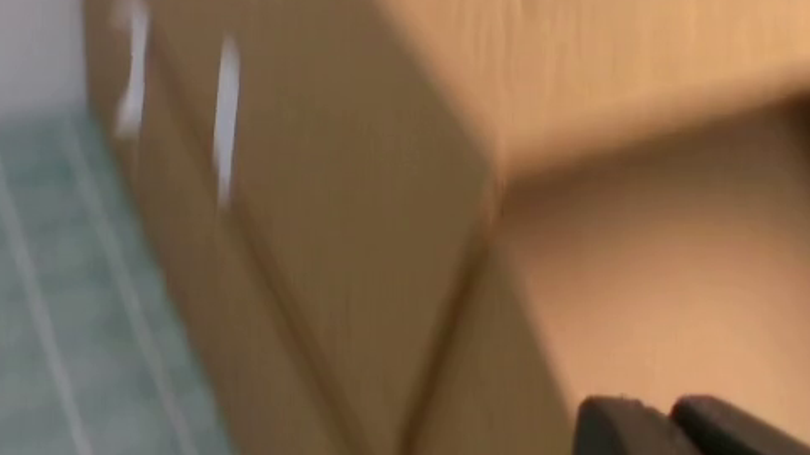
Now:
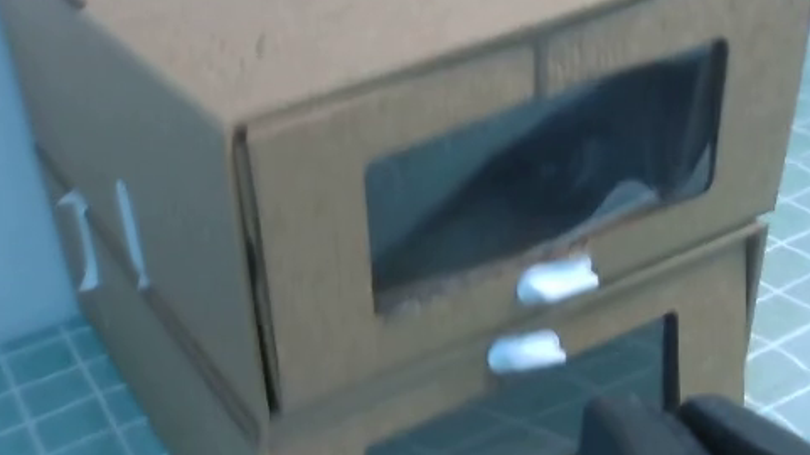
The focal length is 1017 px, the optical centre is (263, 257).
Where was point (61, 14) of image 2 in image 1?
out of view
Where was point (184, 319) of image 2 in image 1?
[284, 266]
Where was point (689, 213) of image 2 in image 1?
out of view
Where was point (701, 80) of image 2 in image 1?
out of view
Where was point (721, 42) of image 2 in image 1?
out of view
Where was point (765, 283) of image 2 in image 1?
out of view
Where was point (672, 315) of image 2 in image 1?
out of view
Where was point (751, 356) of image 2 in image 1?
out of view
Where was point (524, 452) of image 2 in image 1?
out of view
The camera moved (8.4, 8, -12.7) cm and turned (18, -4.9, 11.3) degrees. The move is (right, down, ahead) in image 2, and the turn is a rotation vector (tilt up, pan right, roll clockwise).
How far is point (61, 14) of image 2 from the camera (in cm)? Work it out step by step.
Match in image 1: out of view, so can't triangulate
Depth by eye ≈ 48.1 cm
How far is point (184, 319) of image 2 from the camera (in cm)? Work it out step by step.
Match in image 1: (284, 266)
Lens distortion: small
With the camera's turn undone = (284, 266) rotated by (-18, 4.9, -11.3) degrees = (409, 583)
Disparity in y = 583 - 319 = 264 px
Pixels from centre = 583 - 257 = 326 px
Depth = (focal length * move down - pixels from centre * move ahead) / disparity = (1017 * 8 - 326 * (-12.7)) / 264 = (8136 - (-4140.2)) / 264 = 12276.2 / 264 = 46.5 cm
